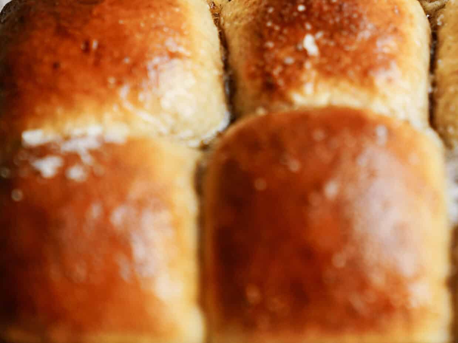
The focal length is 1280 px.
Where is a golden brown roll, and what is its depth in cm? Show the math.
Pixel: (325, 233)
Edge pixels: (202, 231), (448, 236)
Size in pixels = √((448 − 202)² + (236 − 231)²) = 246 px
Real size ≈ 7.0 cm
Distance = focal length × real size ÷ size in pixels = 1280 × 7.0 ÷ 246 = 36.4 cm
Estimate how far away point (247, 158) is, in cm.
37.4
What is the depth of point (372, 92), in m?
0.39
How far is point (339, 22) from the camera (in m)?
0.40
